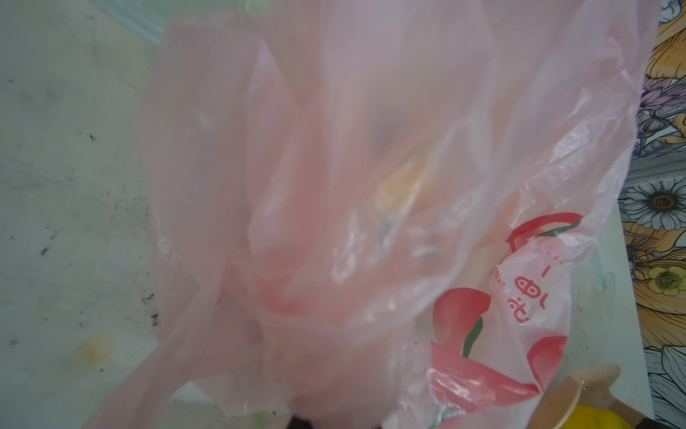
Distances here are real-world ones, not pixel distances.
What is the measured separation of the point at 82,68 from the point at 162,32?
0.159 feet

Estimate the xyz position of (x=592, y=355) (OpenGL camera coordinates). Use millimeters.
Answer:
(387, -208, -364)

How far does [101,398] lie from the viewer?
11.1cm

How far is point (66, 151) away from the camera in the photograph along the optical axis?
0.120 meters

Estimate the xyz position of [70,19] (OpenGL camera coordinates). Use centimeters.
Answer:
(-14.4, 9.6, -13.0)

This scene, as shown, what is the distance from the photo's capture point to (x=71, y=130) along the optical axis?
12.3 cm

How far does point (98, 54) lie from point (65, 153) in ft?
0.186

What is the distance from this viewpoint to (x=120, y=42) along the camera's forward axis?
140mm

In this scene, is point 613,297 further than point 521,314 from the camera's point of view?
Yes

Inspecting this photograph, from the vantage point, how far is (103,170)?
0.412 feet

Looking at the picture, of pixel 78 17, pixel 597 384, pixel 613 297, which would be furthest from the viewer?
pixel 613 297

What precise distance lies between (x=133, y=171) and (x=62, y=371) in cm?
9.0

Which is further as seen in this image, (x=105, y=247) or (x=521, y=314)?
(x=521, y=314)

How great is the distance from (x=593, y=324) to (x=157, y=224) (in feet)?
1.949

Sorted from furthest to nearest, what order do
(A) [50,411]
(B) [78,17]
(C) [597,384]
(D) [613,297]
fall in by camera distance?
(D) [613,297] > (C) [597,384] > (B) [78,17] > (A) [50,411]

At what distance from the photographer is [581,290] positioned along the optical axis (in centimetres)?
38.8

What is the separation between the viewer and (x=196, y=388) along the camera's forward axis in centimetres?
12.6

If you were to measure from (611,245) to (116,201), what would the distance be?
31.04 inches

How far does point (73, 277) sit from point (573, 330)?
0.541m

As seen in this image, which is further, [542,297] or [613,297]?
[613,297]

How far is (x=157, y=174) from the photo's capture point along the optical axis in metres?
0.132

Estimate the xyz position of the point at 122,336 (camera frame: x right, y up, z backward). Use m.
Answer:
(-0.105, -0.059, -0.118)

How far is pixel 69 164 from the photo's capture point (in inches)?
4.72
